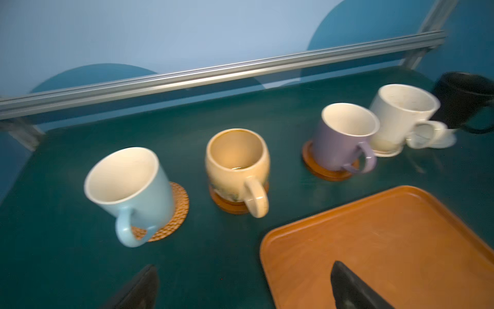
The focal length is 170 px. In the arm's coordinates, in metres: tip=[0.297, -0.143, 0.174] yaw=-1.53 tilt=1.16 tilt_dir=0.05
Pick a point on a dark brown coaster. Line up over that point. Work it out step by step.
Dark brown coaster: at (234, 207)
Where the gripper would land: (244, 301)
Offset right in the image ~ -0.015 m
Offset up in the image ~ 0.117 m
Image right, in the arm's axes = (cos(yaw), sin(yaw)) = (cos(-1.53), sin(-1.53)) = (0.041, -0.999)
Image up, in the arm's axes = (-sin(yaw), cos(yaw)) = (0.999, 0.041)
Move = offset right * image right + offset up * image up = -0.015 * (0.041, -0.999) + 0.117 * (0.999, 0.041) = (0.116, 0.020) m
Goal = tip + move = (0.297, -0.143) + (0.116, 0.020) = (0.413, -0.123) m
Distance to move = sqrt(0.116**2 + 0.020**2) = 0.118 m
Lined up before the move (within 0.02 m)? 0.118 >= 0.02, so no
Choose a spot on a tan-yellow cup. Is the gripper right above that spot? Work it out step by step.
Tan-yellow cup: at (237, 155)
Where the gripper would land: (244, 301)
Offset right in the image ~ -0.009 m
Offset up in the image ~ 0.182 m
Image right, in the arm's axes = (cos(yaw), sin(yaw)) = (cos(-1.53), sin(-1.53)) = (0.041, -0.999)
Image up, in the arm's axes = (-sin(yaw), cos(yaw)) = (0.999, 0.041)
Move = offset right * image right + offset up * image up = -0.009 * (0.041, -0.999) + 0.182 * (0.999, 0.041) = (0.181, 0.016) m
Goal = tip + move = (0.297, -0.143) + (0.181, 0.016) = (0.478, -0.127) m
Distance to move = sqrt(0.181**2 + 0.016**2) = 0.182 m
Lined up (within 0.02 m)? 0.182 >= 0.02, so no
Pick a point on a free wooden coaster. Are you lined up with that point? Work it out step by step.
Free wooden coaster: at (328, 175)
Where the gripper would land: (244, 301)
Offset right in the image ~ 0.159 m
Offset up in the image ~ 0.176 m
Image right, in the arm's axes = (cos(yaw), sin(yaw)) = (cos(-1.53), sin(-1.53)) = (0.041, -0.999)
Image up, in the arm's axes = (-sin(yaw), cos(yaw)) = (0.999, 0.041)
Move = offset right * image right + offset up * image up = 0.159 * (0.041, -0.999) + 0.176 * (0.999, 0.041) = (0.182, -0.152) m
Goal = tip + move = (0.297, -0.143) + (0.182, -0.152) = (0.479, -0.295) m
Distance to move = sqrt(0.182**2 + (-0.152)**2) = 0.237 m
Lined up (within 0.02 m)? 0.237 >= 0.02, so no
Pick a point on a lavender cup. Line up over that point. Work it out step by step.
Lavender cup: at (349, 125)
Where the gripper would land: (244, 301)
Offset right in the image ~ 0.201 m
Offset up in the image ~ 0.244 m
Image right, in the arm's axes = (cos(yaw), sin(yaw)) = (cos(-1.53), sin(-1.53)) = (0.041, -0.999)
Image up, in the arm's axes = (-sin(yaw), cos(yaw)) = (0.999, 0.041)
Move = offset right * image right + offset up * image up = 0.201 * (0.041, -0.999) + 0.244 * (0.999, 0.041) = (0.252, -0.191) m
Goal = tip + move = (0.297, -0.143) + (0.252, -0.191) = (0.549, -0.334) m
Distance to move = sqrt(0.252**2 + (-0.191)**2) = 0.316 m
Lined up before the move (within 0.02 m)? 0.316 >= 0.02, so no
